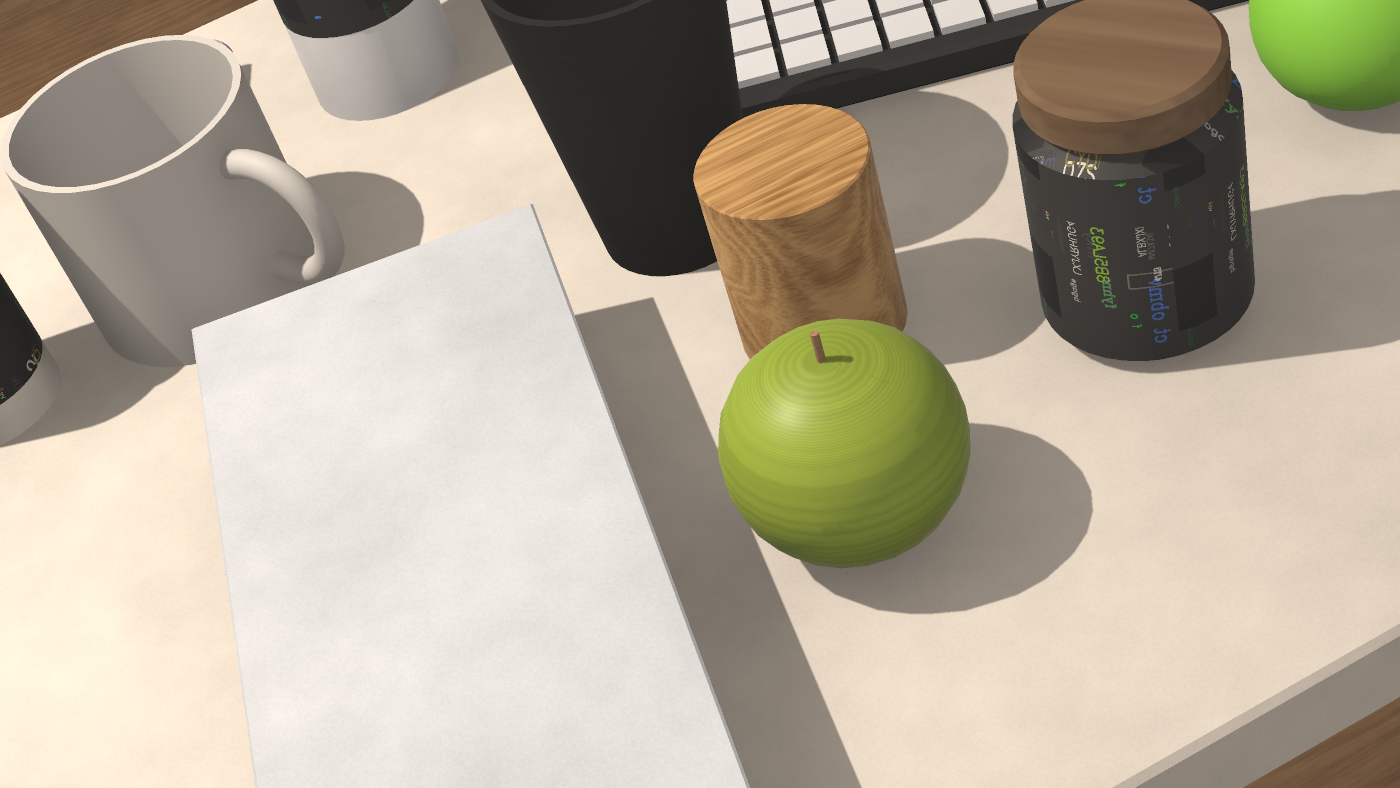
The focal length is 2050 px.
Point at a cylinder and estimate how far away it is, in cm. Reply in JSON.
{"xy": [799, 223], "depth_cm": 59.8}
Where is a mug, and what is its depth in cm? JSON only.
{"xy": [174, 210], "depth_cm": 68.2}
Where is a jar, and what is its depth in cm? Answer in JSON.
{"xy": [1135, 176], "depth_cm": 56.0}
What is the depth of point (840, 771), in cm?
53.7
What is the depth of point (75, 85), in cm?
73.1
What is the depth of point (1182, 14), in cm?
57.4
